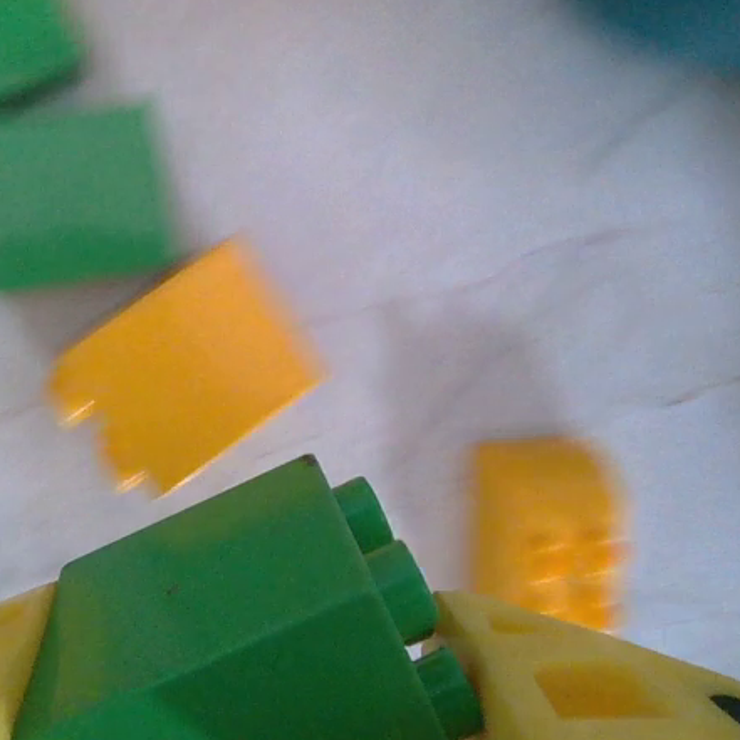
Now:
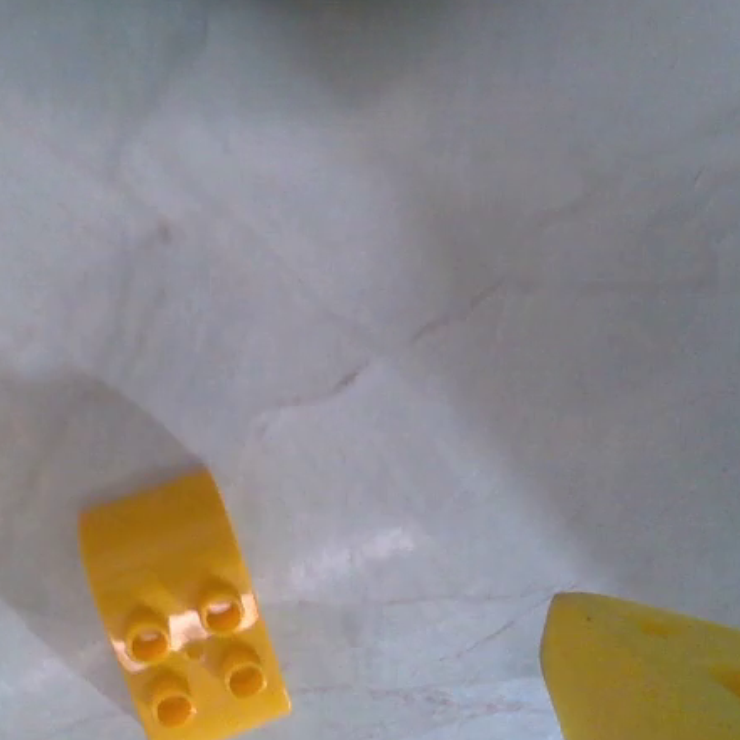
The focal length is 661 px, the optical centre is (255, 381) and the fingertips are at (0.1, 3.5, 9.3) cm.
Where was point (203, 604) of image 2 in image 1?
[592, 543]
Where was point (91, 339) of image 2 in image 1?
[529, 302]
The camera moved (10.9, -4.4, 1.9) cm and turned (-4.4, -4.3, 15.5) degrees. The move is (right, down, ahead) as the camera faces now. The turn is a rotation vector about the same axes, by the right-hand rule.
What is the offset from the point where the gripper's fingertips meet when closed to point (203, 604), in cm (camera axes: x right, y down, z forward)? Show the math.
Same point in image 1: (592, 543)
Lens distortion: small
Corrected for the turn = (592, 543) rotated by (4.4, 4.3, -15.5) degrees = (678, 391)
Disparity in x = 678 − 203 = 475 px
Pixels from centre = 678 − 255 = 423 px
Depth = (focal length × move right − pixels from centre × move ahead) / disparity = (661 × 10.9 − 423 × 1.9) / 475 = (7204.9 − 803.7) / 475 = 6401.2 / 475 = 13.5 cm
Right of the camera = (x − centre x) × depth / focal length = (203 − 255) × 13.5 / 661 = -1.1 cm
Down from the camera = (y − centre y) × depth / focal length = (604 − 381) × 13.5 / 661 = 4.6 cm
Offset = (right, down, depth) − fingertips = (-1.1, 4.6, 13.5) − (0.1, 3.5, 9.3) = (-1.2, 1.1, 4.2) cm
Between the fingers? no
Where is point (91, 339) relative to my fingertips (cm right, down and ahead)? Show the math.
Same point in image 1: (529, 302)
Lens distortion: small
Corrected for the turn = (529, 302) rotated by (4.4, 4.3, -15.5) degrees = (554, 166)
Disparity in x = 554 − 91 = 463 px
Pixels from centre = 554 − 255 = 299 px
Depth = (focal length × move right − pixels from centre × move ahead) / disparity = (661 × 10.9 − 299 × 1.9) / 463 = (7204.9 − 568.1) / 463 = 6636.8 / 463 = 14.3 cm
Right of the camera = (x − centre x) × depth / focal length = (91 − 255) × 14.3 / 661 = -3.5 cm
Down from the camera = (y − centre y) × depth / focal length = (339 − 381) × 14.3 / 661 = -0.9 cm
Offset = (right, down, depth) − fingertips = (-3.5, -0.9, 14.3) − (0.1, 3.5, 9.3) = (-3.6, -4.4, 5.0) cm
Between the fingers? no
